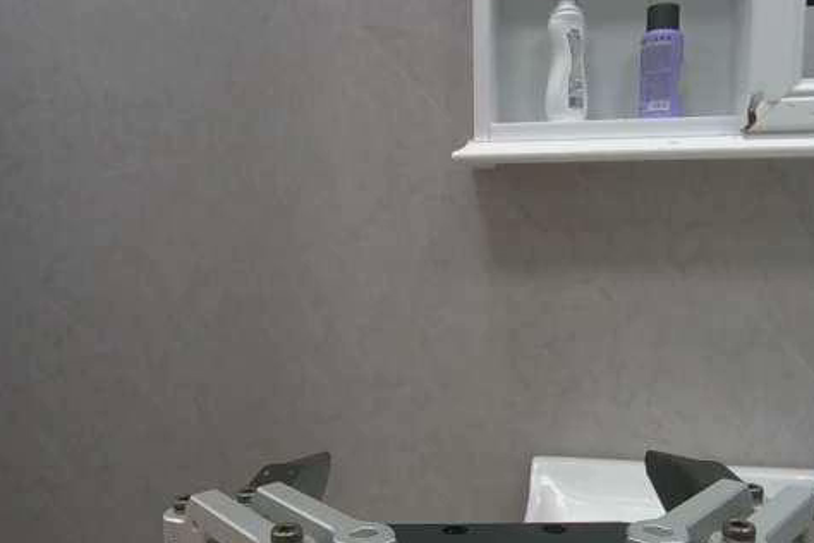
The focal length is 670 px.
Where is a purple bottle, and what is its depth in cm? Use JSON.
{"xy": [663, 42], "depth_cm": 68.1}
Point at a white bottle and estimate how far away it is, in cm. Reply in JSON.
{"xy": [567, 86], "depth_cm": 70.5}
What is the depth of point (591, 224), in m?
0.793
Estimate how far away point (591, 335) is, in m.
0.813
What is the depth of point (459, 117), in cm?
80.7
